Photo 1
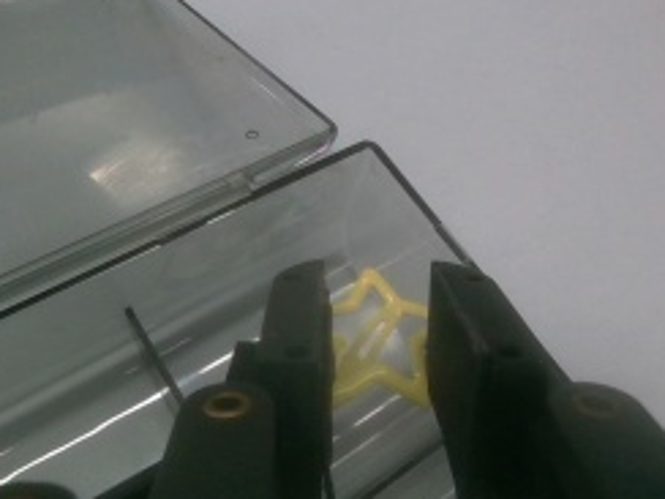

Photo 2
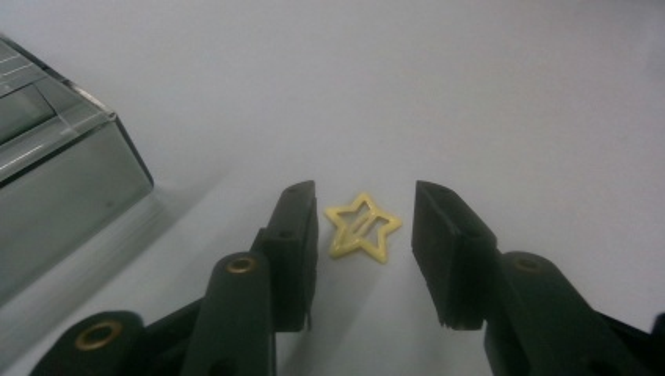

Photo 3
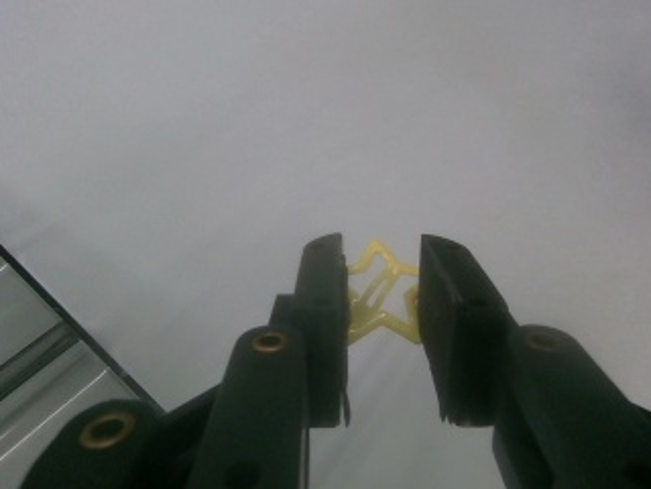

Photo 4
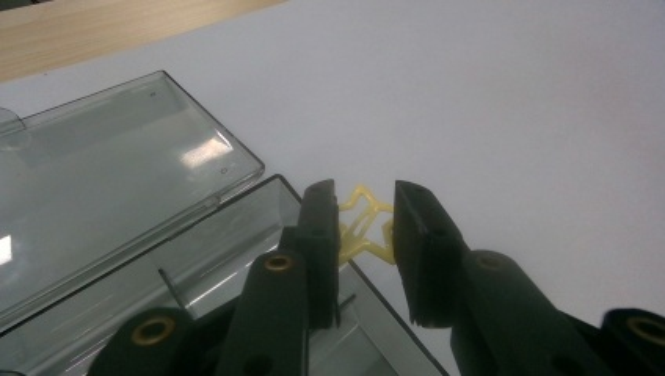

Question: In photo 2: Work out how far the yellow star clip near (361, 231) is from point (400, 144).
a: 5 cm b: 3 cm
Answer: a

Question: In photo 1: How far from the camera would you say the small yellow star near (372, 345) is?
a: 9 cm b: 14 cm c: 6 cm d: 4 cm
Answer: b

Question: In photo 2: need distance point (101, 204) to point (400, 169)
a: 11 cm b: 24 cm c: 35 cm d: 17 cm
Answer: a

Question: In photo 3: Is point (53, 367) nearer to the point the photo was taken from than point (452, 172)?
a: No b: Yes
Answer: b

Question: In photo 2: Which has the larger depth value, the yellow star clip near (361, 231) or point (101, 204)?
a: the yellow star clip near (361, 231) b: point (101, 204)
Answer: a

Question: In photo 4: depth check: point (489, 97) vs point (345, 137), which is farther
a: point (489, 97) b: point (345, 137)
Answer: a

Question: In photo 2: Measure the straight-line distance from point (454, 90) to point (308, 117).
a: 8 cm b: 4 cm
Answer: a

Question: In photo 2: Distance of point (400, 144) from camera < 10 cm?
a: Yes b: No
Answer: b

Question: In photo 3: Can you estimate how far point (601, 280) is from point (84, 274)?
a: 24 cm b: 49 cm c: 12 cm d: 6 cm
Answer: a

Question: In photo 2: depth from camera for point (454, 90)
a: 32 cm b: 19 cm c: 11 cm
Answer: b

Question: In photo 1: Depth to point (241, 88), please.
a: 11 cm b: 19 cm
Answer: b

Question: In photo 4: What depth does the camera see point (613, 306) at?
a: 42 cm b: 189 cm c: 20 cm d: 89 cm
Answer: c

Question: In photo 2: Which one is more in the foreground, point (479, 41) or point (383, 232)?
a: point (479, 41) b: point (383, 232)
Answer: b

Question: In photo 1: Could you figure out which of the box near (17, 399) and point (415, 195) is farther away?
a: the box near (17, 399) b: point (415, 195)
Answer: b

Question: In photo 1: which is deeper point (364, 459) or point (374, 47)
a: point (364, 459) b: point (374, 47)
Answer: b

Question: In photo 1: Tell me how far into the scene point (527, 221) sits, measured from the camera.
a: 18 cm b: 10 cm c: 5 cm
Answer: a

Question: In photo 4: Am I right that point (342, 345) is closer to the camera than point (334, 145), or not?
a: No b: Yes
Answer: b

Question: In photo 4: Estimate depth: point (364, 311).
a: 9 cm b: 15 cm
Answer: b

